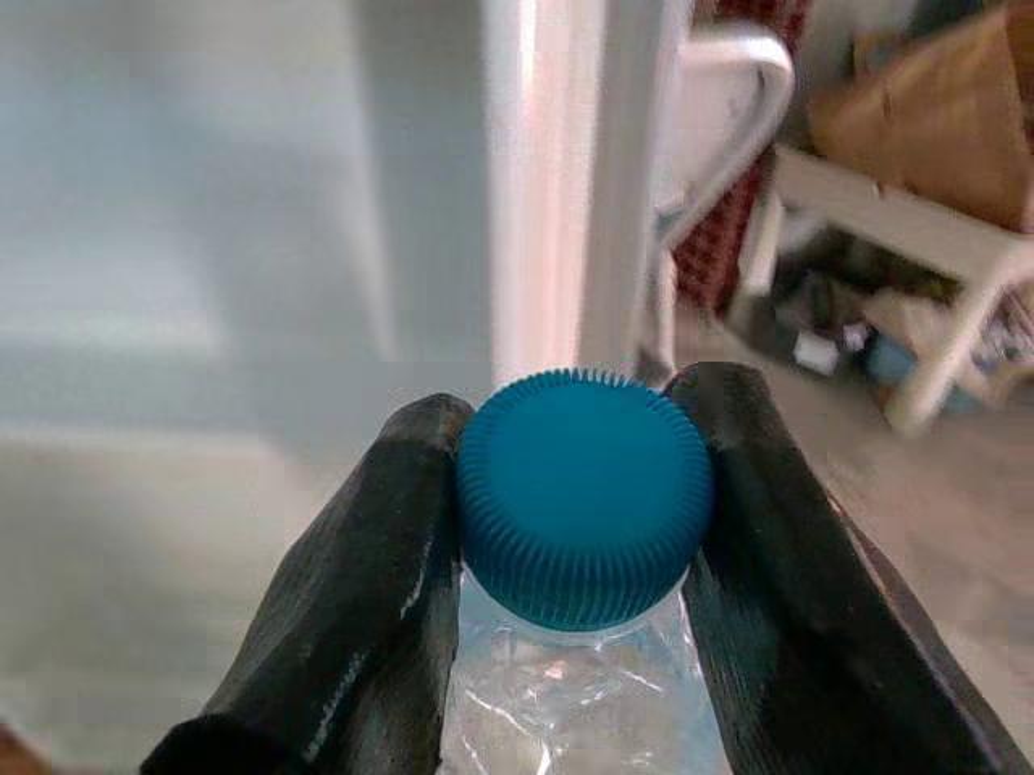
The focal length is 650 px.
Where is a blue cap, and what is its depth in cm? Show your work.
Position in the image: (587, 488)
Edges: (585, 372), (585, 630)
Size in the image = 630 - 372 = 258 px
Physical size ~ 3.2 cm
Depth = focal length * physical size / size in the image = 650 * 3.2 / 258 = 8.1 cm
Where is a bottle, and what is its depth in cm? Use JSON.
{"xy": [566, 533], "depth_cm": 7.1}
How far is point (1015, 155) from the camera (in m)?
0.904
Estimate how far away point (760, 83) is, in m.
0.481
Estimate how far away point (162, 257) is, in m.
0.281
